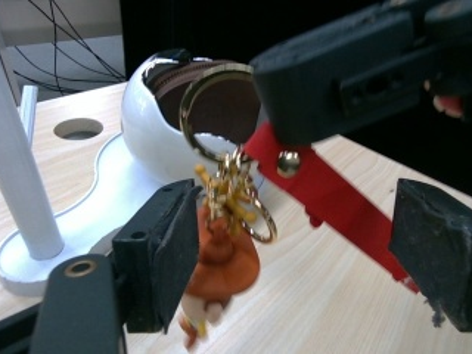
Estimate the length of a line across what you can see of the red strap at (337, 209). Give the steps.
Actual span ≈ 1.6 cm
Opposite edges: (326, 223), (356, 189)
Span in pixels = √((356 - 326)² + (223 - 189)²) = 45 px
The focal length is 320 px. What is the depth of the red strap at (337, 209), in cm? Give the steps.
Distance = focal length · actual span / span in pixels = 320 · 1.6 / 45 = 11.4 cm
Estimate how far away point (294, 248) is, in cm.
27.6
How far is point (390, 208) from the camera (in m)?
0.34
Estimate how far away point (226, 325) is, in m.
0.21
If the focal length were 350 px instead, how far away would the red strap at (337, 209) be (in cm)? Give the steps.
Distance = focal length · actual span / span in pixels = 350 · 1.6 / 45 = 12.4 cm
